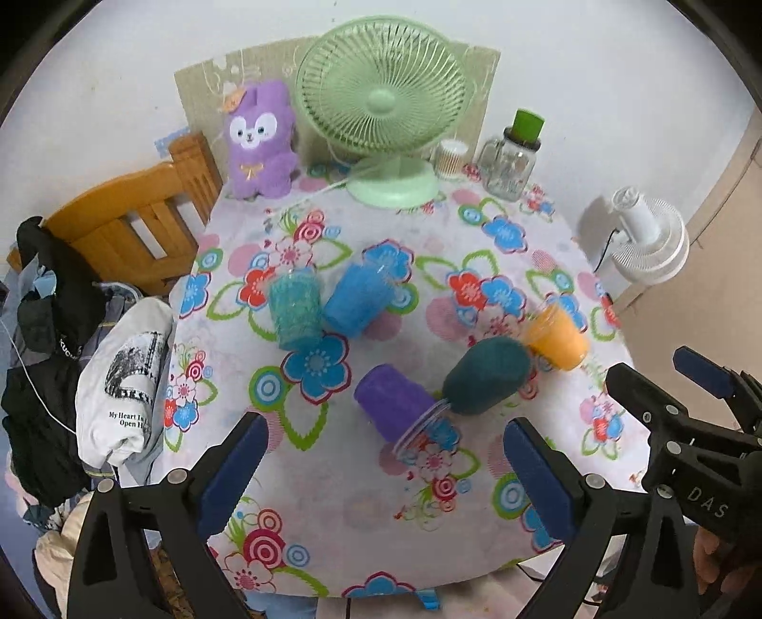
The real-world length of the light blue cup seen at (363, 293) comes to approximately 9 cm.
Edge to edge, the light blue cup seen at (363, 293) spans 6 cm.
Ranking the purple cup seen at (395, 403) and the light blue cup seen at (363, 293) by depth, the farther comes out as the light blue cup.
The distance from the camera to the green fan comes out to 25 cm.
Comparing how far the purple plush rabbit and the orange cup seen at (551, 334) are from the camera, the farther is the purple plush rabbit.
